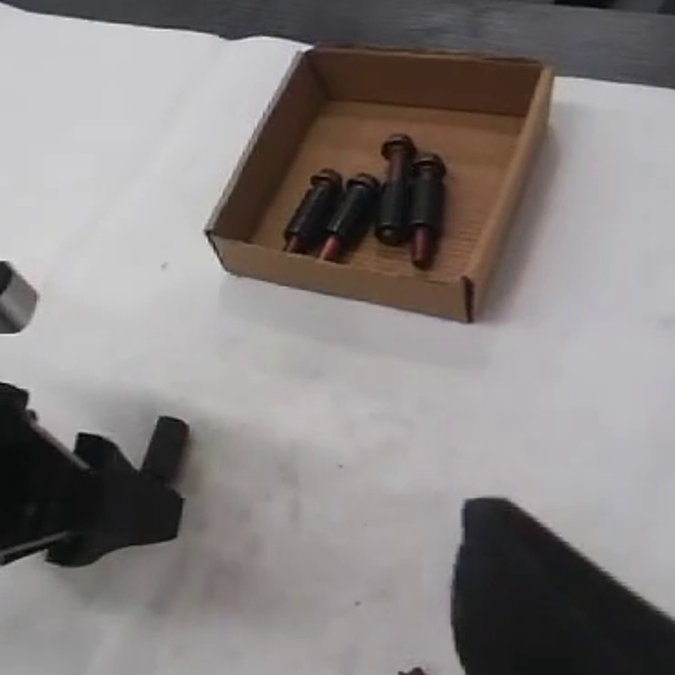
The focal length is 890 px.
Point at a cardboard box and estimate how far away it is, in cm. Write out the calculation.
Position in the image: (477, 110)
Endpoints: (252, 141), (519, 195)
Size in pixels = sqrt((519 - 252)^2 + (195 - 141)^2) = 272 px
Actual size: about 15.9 cm
Depth = focal length * actual size / size in pixels = 890 * 15.9 / 272 = 52.0 cm
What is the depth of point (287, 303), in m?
0.514
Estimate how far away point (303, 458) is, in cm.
45.5
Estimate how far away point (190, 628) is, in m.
0.423
